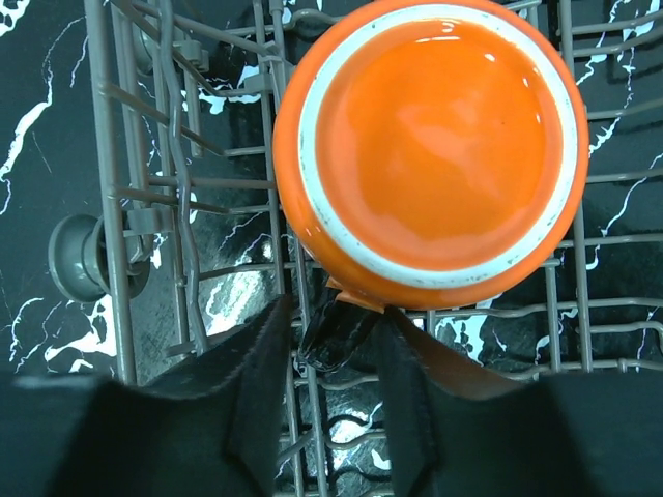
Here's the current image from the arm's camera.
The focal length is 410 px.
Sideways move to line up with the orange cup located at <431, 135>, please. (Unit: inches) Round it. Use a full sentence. Lining my fingers up with the orange cup located at <431, 135> takes a sideways move of 1 inch to the right.
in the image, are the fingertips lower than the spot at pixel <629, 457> No.
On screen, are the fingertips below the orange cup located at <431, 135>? Yes.
